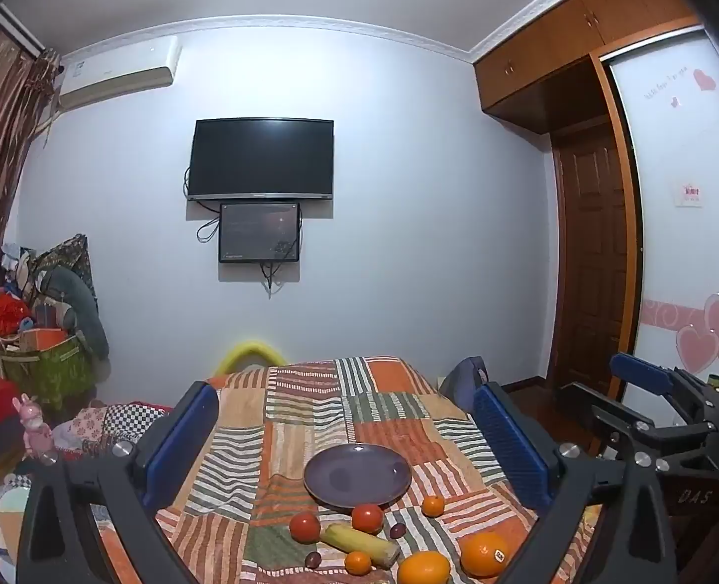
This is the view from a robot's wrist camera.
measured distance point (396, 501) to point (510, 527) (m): 0.2
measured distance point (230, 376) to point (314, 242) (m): 0.9
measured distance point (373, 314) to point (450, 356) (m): 0.6
